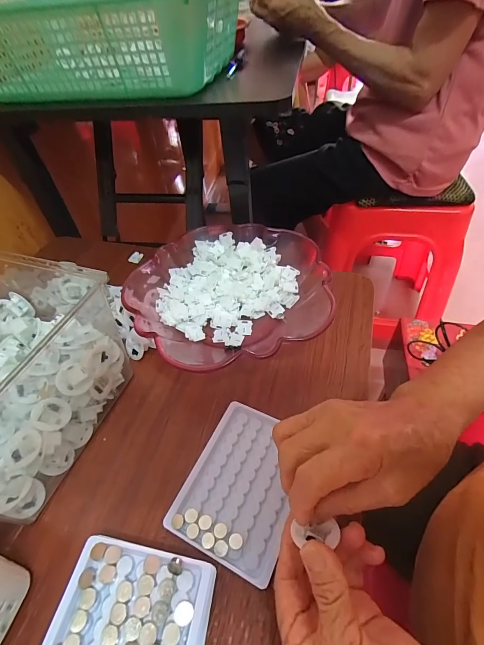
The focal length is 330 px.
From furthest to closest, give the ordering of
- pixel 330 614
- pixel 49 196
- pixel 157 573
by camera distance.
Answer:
1. pixel 49 196
2. pixel 157 573
3. pixel 330 614

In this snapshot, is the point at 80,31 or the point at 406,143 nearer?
the point at 80,31

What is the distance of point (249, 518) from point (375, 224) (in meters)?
0.69

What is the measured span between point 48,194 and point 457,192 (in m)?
0.81

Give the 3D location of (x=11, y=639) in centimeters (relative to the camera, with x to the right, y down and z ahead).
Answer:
(-17.6, 24.2, 25.0)

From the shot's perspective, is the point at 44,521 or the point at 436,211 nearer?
the point at 44,521

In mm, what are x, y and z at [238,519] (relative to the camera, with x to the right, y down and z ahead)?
(-3, 170, 283)

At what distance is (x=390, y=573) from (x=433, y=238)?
26.41 inches

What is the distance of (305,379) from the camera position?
37.9 cm

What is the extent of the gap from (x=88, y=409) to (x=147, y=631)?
7.81 inches

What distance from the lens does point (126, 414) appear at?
36.4 centimetres

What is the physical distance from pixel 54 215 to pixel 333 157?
1.946 feet

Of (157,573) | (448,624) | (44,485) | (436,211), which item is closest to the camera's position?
(157,573)

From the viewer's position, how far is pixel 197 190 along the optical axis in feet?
1.92

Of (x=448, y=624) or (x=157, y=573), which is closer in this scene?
(x=157, y=573)

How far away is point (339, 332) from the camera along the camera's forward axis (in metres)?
0.42

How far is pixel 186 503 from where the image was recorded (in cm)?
29.0

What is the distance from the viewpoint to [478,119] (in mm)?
619

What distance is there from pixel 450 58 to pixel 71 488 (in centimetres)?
82.9

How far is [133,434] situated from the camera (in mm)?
350

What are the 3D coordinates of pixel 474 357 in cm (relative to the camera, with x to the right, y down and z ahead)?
(18.8, 2.8, 26.5)

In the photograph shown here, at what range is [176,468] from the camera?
32.0 centimetres

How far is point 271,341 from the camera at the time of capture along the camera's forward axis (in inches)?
15.82
